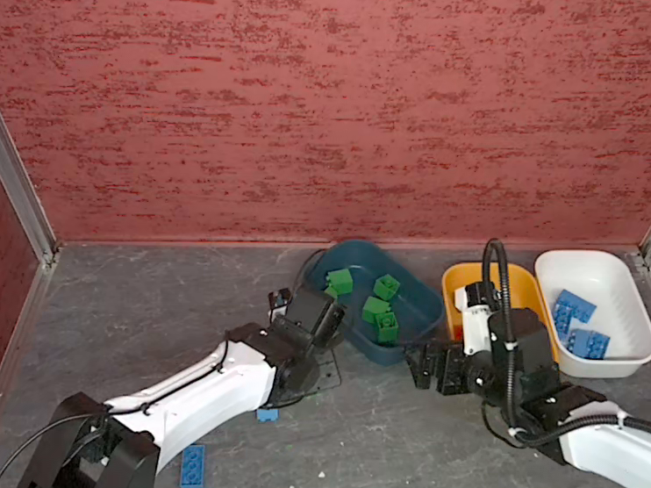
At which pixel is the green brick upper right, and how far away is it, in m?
(375, 310), 1.106 m
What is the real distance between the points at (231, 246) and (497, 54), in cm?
59.2
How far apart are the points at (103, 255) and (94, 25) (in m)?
0.444
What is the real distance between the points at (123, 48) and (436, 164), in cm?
54.3
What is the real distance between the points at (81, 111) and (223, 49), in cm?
27.1
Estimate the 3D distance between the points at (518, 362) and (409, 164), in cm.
52.5
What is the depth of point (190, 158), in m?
1.114
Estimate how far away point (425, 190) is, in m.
1.161
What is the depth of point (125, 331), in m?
1.112
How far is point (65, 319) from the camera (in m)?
1.133
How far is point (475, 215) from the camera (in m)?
1.208
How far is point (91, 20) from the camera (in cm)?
92.3
